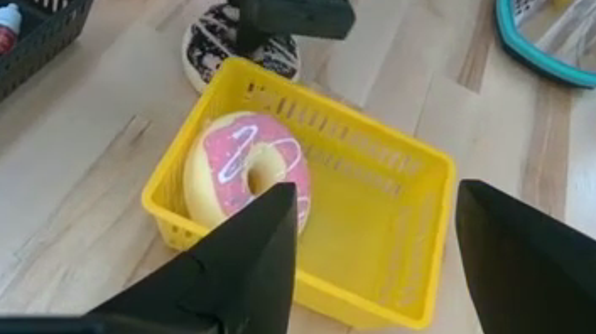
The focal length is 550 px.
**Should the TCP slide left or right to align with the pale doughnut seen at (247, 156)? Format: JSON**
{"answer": "left"}

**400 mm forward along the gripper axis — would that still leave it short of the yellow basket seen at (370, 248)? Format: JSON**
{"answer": false}

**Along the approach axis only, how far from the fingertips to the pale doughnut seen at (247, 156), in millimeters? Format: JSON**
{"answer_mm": 170}

